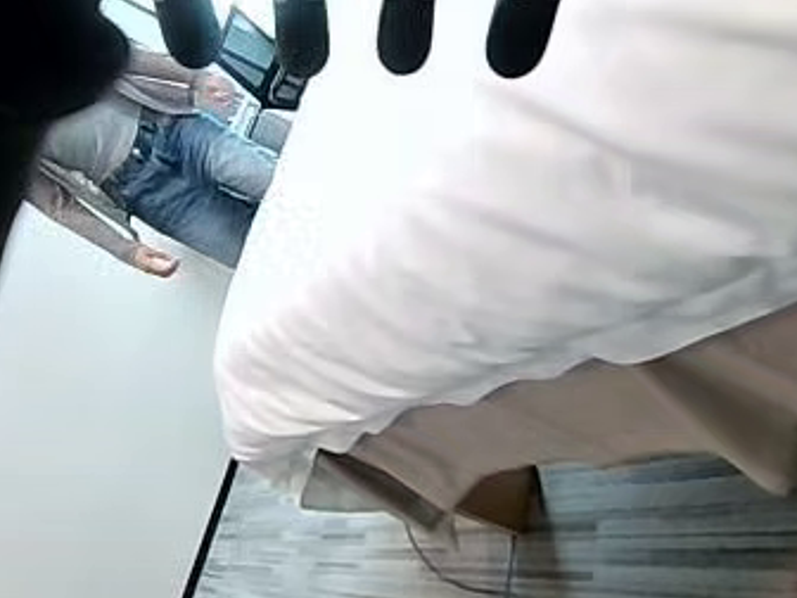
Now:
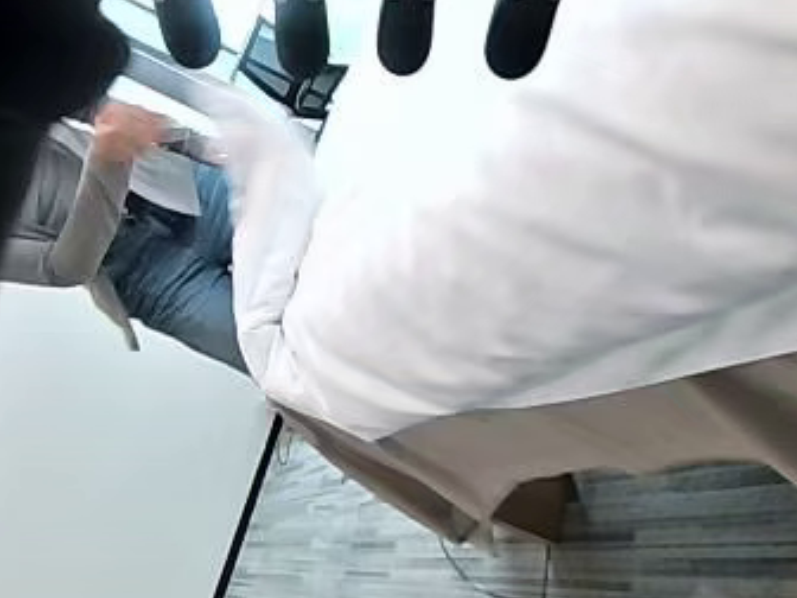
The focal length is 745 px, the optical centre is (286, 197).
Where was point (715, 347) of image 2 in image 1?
[672, 334]
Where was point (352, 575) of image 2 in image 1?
[322, 566]
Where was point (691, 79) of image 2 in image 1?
[645, 68]
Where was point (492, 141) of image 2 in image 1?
[453, 130]
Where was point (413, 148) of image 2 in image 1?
[378, 138]
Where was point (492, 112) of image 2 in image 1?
[453, 102]
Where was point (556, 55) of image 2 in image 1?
hidden
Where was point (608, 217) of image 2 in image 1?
[564, 207]
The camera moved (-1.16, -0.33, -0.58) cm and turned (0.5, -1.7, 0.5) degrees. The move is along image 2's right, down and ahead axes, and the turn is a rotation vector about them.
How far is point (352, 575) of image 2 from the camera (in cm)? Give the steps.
Match in image 1: (322, 566)
Lens distortion: small
Corrected for the turn = (322, 566) rotated by (-0.5, 1.7, -0.5) degrees = (348, 574)
Disparity in x = 348 - 352 = -4 px, too small to triangulate
Estimated depth ≈ 178.3 cm
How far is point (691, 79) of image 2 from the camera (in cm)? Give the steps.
Match in image 1: (645, 68)
Lens distortion: small
Corrected for the turn = (645, 68) rotated by (-0.5, 1.7, -0.5) degrees = (671, 70)
Disparity in x = 671 - 691 = -20 px
Pixels from centre = 671 - 286 = 385 px
Depth = (focal length · move right - pixels from centre · move ahead) / disparity = (745 · (-1.16) - 385 · (-0.58)) / (-20) = (-864.2 - (-223.3)) / (-20) = -640.9 / (-20) = 32.0 cm
